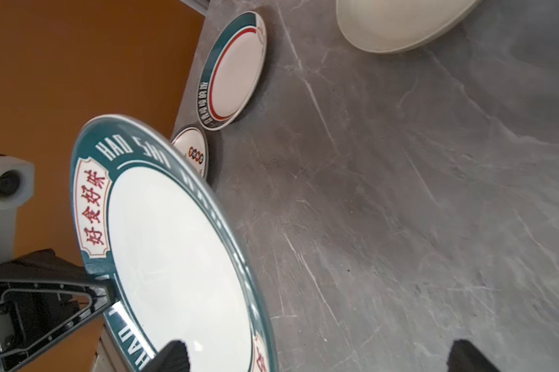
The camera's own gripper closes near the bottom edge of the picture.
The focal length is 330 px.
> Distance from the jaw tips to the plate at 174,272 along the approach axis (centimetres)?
8.0 centimetres
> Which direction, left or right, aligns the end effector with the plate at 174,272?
Left
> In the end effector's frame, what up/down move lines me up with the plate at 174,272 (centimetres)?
Down by 4.4 centimetres
